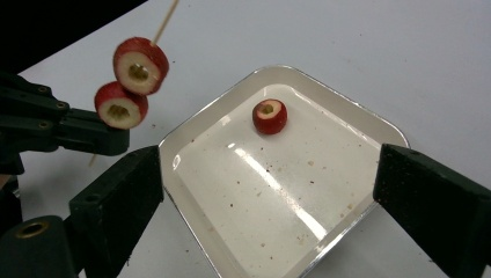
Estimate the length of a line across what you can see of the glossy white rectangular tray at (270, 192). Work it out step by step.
Physical size ≈ 15.0 cm
Opposite edges: (198, 241), (345, 97)
Size in the image = √((345 − 198)² + (241 − 97)²) = 206 px
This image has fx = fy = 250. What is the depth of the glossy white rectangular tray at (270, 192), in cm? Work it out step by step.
Distance from the camera = focal length × physical size ÷ size in the image = 250 × 15.0 ÷ 206 = 18.2 cm
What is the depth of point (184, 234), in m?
0.183
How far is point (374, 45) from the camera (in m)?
0.246
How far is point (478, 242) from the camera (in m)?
0.059
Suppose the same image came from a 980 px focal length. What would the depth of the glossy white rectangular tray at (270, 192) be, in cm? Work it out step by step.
Distance from the camera = focal length × physical size ÷ size in the image = 980 × 15.0 ÷ 206 = 71.4 cm
